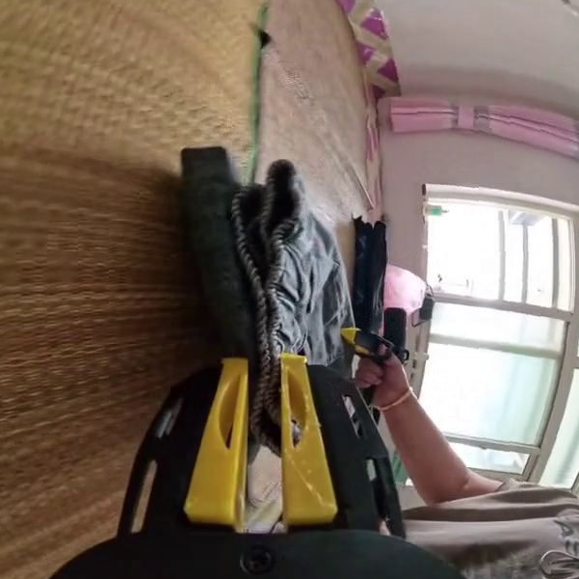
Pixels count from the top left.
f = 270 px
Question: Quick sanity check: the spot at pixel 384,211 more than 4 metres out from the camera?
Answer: no

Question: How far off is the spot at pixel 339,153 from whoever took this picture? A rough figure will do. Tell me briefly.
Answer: Roughly 0.8 metres from the viewpoint.

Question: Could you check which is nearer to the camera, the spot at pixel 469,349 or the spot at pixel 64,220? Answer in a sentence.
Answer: The spot at pixel 64,220 is in front.

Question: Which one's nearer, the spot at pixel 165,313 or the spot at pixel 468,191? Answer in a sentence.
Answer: That's the spot at pixel 165,313.

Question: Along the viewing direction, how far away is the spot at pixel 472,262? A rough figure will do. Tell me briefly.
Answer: Roughly 1.7 metres.

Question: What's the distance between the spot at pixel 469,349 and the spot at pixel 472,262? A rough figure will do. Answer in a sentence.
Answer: It comes to 0.6 metres.

